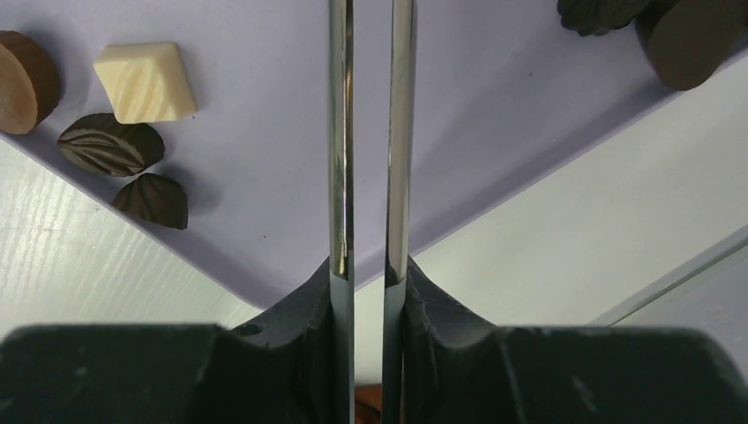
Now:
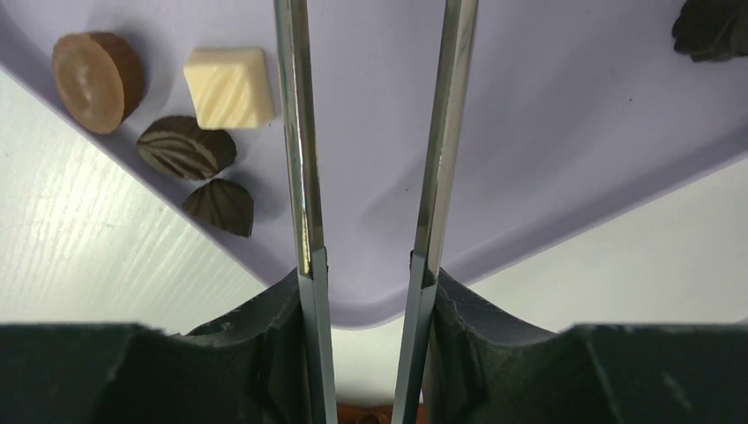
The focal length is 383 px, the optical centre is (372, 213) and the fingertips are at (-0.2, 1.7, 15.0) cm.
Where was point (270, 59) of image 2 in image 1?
[185, 52]
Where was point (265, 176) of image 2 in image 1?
[196, 168]
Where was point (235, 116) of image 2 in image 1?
[152, 109]
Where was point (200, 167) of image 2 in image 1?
[126, 162]
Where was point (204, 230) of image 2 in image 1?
[140, 226]
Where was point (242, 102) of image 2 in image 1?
[157, 95]
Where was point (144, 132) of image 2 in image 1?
[64, 130]
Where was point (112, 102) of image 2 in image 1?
[25, 101]
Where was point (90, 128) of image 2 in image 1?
[6, 129]
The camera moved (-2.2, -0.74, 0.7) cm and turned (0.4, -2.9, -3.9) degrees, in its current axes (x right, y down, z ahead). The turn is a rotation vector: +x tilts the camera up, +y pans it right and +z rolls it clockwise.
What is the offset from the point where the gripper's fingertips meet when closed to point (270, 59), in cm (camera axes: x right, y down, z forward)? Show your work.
Match in image 1: (185, 52)
Lens distortion: small
With the camera's turn undone = (185, 52) rotated by (-0.4, 2.9, 3.9) degrees = (220, 47)
Parallax in x = 220 - 270 = -50 px
Pixels from centre = 220 - 372 = -152 px
Depth = (focal length * move right - pixels from centre * move ahead) / parallax = (383 * (-2.2) - (-152) * 0.7) / (-50) = (-842.6 - (-106.4)) / (-50) = -736.2 / (-50) = 14.7 cm
Right of the camera = (x - centre x) * depth / focal length = (270 - 372) * 14.7 / 383 = -3.9 cm
Down from the camera = (y - centre y) * depth / focal length = (59 - 213) * 14.7 / 383 = -5.9 cm
Offset = (right, down, depth) - fingertips = (-3.9, -5.9, 14.7) - (-0.2, 1.7, 15.0) = (-3.7, -7.6, -0.3) cm
Between the fingers? no
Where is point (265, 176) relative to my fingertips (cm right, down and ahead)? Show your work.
Match in image 1: (196, 168)
Lens distortion: small
With the camera's turn undone = (196, 168) rotated by (-0.4, 2.9, 3.9) degrees = (222, 161)
Parallax in x = 222 - 265 = -43 px
Pixels from centre = 222 - 372 = -150 px
Depth = (focal length * move right - pixels from centre * move ahead) / parallax = (383 * (-2.2) - (-150) * 0.7) / (-43) = (-842.6 - (-105)) / (-43) = -737.6 / (-43) = 17.2 cm
Right of the camera = (x - centre x) * depth / focal length = (265 - 372) * 17.2 / 383 = -4.8 cm
Down from the camera = (y - centre y) * depth / focal length = (176 - 213) * 17.2 / 383 = -1.7 cm
Offset = (right, down, depth) - fingertips = (-4.8, -1.7, 17.2) - (-0.2, 1.7, 15.0) = (-4.6, -3.4, 2.2) cm
Between the fingers? no
